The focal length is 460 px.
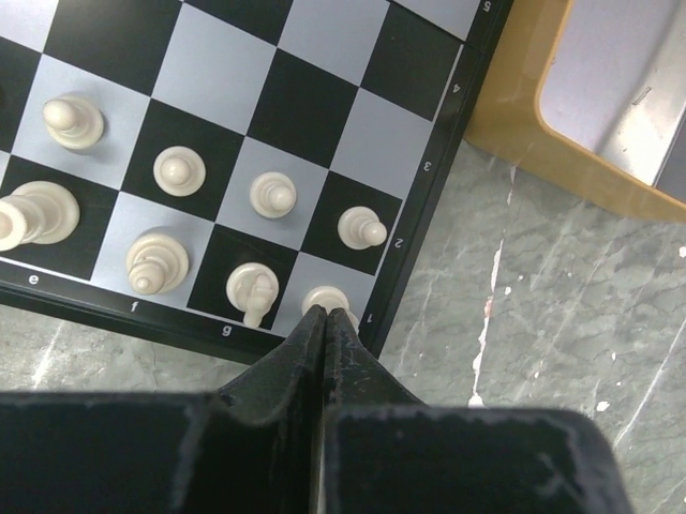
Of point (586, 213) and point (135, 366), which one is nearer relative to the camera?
point (135, 366)

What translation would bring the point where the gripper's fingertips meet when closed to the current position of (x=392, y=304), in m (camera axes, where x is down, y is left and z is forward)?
(0.001, -0.025, 0.036)

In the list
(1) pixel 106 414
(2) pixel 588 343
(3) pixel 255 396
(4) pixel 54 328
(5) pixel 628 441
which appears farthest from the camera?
(5) pixel 628 441

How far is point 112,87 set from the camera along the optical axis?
0.471ft

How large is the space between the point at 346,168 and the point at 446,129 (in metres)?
0.04

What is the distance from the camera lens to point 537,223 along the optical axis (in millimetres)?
217

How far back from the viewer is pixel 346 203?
6.77 inches

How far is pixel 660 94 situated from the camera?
0.22m

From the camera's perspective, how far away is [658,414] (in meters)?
0.26

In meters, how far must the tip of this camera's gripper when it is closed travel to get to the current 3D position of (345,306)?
0.03

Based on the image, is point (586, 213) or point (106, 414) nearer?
point (106, 414)

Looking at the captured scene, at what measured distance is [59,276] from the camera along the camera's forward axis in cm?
14.8

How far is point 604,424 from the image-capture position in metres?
0.25

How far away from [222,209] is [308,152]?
0.04m

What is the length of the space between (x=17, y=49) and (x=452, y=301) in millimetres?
183

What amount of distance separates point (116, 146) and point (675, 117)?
0.25m

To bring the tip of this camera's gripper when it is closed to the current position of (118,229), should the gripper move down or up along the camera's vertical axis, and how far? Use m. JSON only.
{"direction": "up", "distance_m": 0.027}

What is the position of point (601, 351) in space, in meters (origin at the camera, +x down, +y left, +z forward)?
(0.050, -0.137, 0.242)

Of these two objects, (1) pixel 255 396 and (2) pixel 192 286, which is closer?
(1) pixel 255 396

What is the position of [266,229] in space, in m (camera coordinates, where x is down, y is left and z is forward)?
(-0.010, 0.027, 0.165)

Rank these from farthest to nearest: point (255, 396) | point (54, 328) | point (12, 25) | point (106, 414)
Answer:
point (54, 328)
point (12, 25)
point (255, 396)
point (106, 414)

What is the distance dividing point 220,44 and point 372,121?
5.8cm

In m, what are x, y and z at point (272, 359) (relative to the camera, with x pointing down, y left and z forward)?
(0.022, 0.015, 0.098)

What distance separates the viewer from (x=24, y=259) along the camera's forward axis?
145mm

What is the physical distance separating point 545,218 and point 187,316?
165mm

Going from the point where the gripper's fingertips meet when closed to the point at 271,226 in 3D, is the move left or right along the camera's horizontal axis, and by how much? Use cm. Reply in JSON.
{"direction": "left", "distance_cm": 2.1}

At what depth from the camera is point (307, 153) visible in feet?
0.54
